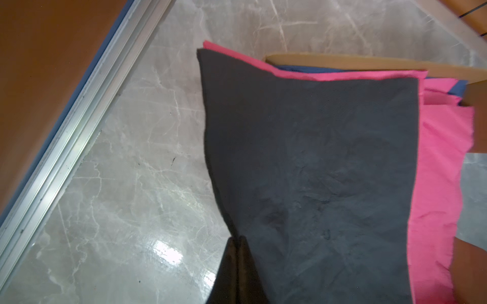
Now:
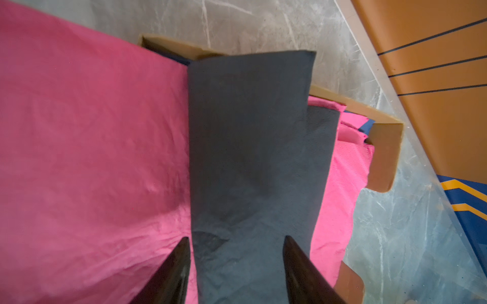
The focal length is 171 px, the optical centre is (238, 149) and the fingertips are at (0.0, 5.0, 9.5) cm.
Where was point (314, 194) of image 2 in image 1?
[406, 156]
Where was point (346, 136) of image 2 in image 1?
[433, 100]
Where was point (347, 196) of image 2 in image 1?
[448, 162]
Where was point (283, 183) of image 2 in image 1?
[368, 149]
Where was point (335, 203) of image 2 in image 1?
[434, 169]
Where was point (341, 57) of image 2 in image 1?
[411, 32]
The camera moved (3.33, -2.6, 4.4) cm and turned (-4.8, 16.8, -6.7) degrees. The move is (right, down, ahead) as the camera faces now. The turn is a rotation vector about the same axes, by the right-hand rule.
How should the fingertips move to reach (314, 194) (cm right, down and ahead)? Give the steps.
Same point in image 1: (406, 156)
Lens distortion: small
With the camera's turn undone = (406, 156) rotated by (4.8, -16.8, 6.7) degrees = (327, 155)
Disparity in y = 155 - 194 = -39 px
Pixels from centre = 155 - 149 = 6 px
Depth = (focal length * move down - pixels from centre * move ahead) / disparity = (171 * (-2.6) - 6 * 4.4) / (-39) = (-444.6 - 26.4) / (-39) = -471 / (-39) = 12.1 cm
Right of the camera ≈ 5.4 cm
Down from the camera ≈ 3.0 cm
From the fingertips = (right, down, depth) - fingertips = (5.4, 3.0, 12.1) - (0.0, 5.0, 9.5) = (5.4, -2.0, 2.6) cm
Would the fingertips close on that exact spot? no
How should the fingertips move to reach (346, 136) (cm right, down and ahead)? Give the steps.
Same point in image 1: (433, 100)
Lens distortion: small, but non-square pixels can throw off triangulation
Depth by eye ≈ 14.9 cm
Right of the camera = (x - centre x) * depth / focal length = (346 - 238) * 14.9 / 171 = 9.4 cm
Down from the camera = (y - centre y) * depth / focal length = (136 - 149) * 14.9 / 171 = -1.1 cm
From the fingertips = (right, down, depth) - fingertips = (9.4, -1.1, 14.9) - (0.0, 5.0, 9.5) = (9.4, -6.1, 5.4) cm
Would the fingertips close on that exact spot? no
